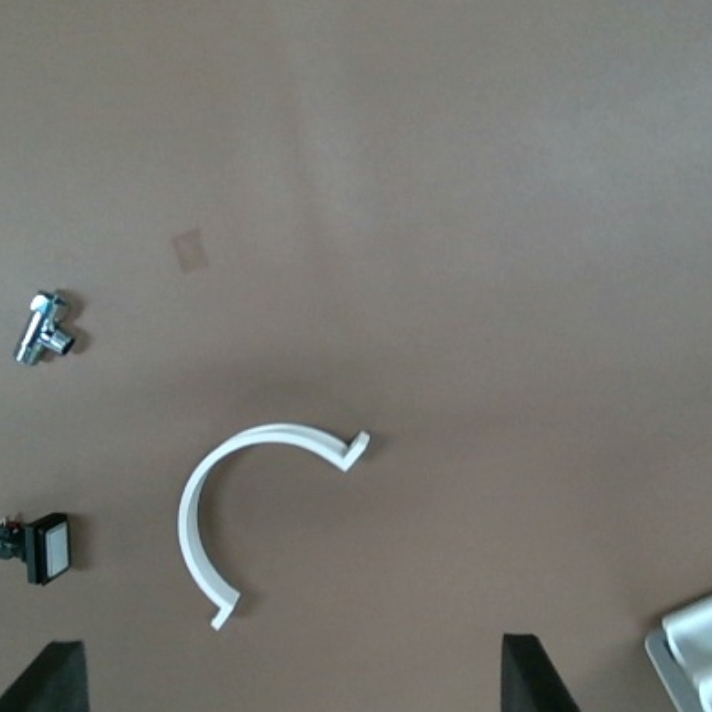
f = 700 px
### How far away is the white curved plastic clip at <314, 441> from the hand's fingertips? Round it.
That's about 36 centimeters.

